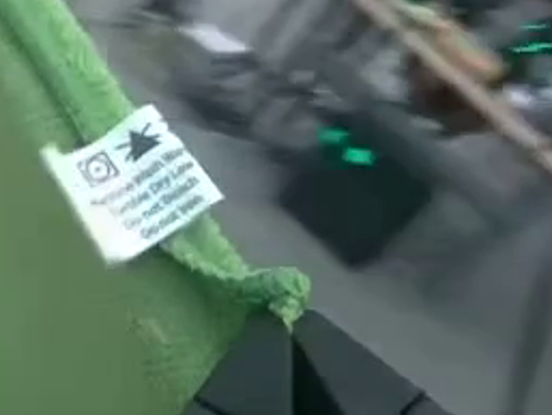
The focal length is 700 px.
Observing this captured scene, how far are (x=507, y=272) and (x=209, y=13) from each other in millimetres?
2058

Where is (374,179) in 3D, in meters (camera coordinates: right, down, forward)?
(0.393, -0.112, 2.902)

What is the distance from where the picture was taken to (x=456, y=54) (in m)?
3.16

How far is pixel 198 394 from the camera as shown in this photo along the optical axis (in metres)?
0.07

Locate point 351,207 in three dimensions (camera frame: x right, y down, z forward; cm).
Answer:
(30.2, 0.1, 293.7)

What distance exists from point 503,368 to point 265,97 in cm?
158.7

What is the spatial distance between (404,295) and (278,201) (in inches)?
26.20

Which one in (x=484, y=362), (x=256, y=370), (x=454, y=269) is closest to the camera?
(x=256, y=370)

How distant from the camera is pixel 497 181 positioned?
130.09 inches

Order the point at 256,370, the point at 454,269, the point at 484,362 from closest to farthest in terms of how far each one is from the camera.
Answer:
the point at 256,370 < the point at 484,362 < the point at 454,269

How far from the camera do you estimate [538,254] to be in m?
4.20

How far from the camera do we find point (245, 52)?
3.44 metres

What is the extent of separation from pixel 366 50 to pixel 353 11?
205mm

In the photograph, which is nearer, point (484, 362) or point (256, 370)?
point (256, 370)

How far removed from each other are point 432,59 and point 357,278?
0.97 metres

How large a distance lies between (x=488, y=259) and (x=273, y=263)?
1.58 metres

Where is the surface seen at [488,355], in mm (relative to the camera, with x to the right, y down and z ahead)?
(893, 629, 3052)

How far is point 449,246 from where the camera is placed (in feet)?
11.22

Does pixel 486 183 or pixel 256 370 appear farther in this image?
pixel 486 183

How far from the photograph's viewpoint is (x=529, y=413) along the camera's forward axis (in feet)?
9.46

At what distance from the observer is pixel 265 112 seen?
330.2 centimetres

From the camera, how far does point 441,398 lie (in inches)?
102.98
